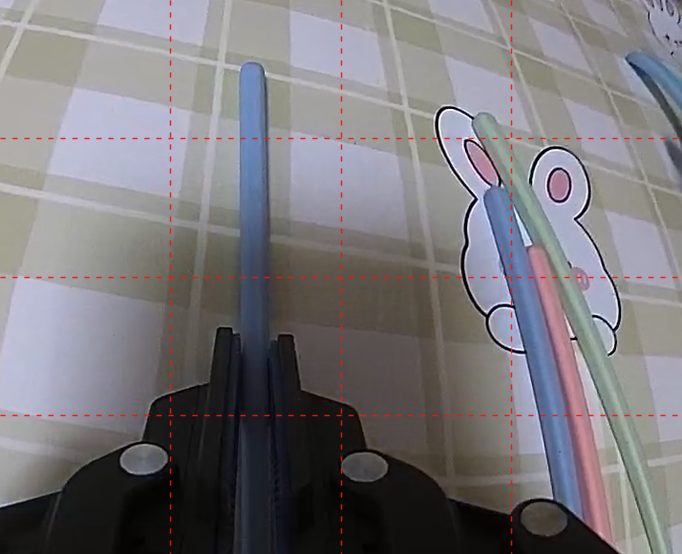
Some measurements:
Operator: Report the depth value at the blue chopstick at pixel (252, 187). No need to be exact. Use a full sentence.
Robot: The camera depth at the blue chopstick at pixel (252, 187) is 15 cm.
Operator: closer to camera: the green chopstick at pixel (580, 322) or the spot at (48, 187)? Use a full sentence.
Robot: Of the green chopstick at pixel (580, 322) and the spot at (48, 187), the camera is closer to the spot at (48, 187).
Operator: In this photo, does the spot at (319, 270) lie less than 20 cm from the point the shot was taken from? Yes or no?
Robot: yes
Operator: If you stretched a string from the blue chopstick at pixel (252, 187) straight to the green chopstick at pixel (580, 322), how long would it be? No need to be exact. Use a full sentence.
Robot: Measured point to point, the blue chopstick at pixel (252, 187) and the green chopstick at pixel (580, 322) are 11 cm apart.
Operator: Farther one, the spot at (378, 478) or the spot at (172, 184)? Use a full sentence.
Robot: Between the spot at (378, 478) and the spot at (172, 184), the greater distance from the camera belongs to the spot at (172, 184).
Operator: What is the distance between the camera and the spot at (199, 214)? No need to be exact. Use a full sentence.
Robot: The camera depth at the spot at (199, 214) is 15 cm.
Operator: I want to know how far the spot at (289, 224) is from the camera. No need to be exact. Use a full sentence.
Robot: The depth of the spot at (289, 224) is 16 cm.
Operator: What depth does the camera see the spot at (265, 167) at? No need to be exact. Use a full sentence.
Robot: The camera is separated from the spot at (265, 167) by 16 cm.
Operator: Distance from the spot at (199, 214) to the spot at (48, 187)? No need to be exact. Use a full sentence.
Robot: The estimated distance from the spot at (199, 214) to the spot at (48, 187) is 4 cm.
